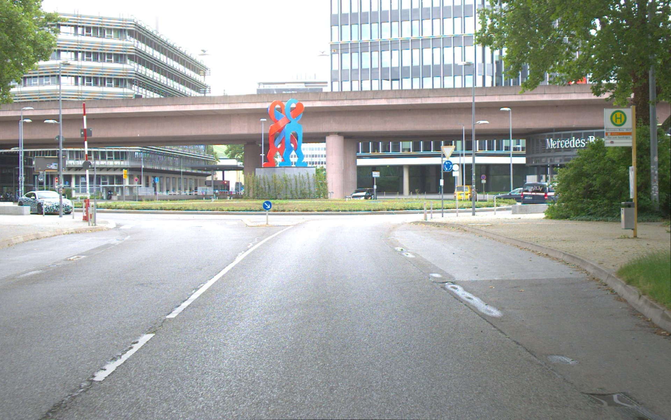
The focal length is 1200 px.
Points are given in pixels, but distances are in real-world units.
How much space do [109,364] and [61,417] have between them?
7.85ft

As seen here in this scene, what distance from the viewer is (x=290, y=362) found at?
10.7 metres

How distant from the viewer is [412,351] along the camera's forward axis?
1164cm

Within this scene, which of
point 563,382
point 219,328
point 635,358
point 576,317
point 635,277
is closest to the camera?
point 563,382

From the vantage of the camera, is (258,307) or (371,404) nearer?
(371,404)

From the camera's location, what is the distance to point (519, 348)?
39.4ft

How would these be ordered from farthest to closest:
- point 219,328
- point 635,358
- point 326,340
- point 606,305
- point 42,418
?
point 606,305, point 219,328, point 326,340, point 635,358, point 42,418

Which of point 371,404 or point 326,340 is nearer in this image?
point 371,404

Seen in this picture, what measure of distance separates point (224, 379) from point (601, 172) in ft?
146

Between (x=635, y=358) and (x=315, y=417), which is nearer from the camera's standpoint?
(x=315, y=417)

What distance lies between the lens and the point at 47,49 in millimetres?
46617

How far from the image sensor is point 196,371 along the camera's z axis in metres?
10.0

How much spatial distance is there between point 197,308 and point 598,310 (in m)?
5.27

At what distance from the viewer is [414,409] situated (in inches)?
337

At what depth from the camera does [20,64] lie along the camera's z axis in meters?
46.0

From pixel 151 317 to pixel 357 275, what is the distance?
7755 millimetres

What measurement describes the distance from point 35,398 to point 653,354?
233 inches

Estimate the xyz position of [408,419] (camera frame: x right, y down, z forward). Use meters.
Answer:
(0.51, 1.43, 8.10)

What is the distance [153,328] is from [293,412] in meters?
5.04

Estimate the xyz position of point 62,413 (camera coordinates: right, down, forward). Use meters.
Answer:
(-1.83, 1.39, 8.10)

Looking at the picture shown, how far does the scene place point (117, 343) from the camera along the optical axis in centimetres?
1190

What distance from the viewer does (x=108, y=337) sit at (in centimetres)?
1231

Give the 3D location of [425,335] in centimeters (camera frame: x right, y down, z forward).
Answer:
(100, 140, 1302)
